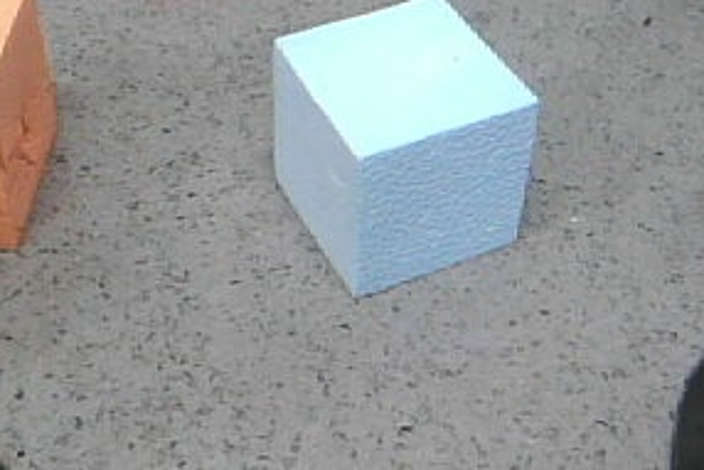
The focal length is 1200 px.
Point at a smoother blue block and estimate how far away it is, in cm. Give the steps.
Position in the image: (402, 121)
Edge pixels: (371, 14), (443, 267)
Apparent span = sqrt((443 - 371)^2 + (267 - 14)^2) = 263 px
Real span: about 8.1 cm
Depth = focal length * real span / apparent span = 1200 * 8.1 / 263 = 37.0 cm
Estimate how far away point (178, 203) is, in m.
0.395
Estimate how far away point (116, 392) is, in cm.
34.1
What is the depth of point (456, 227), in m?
0.368
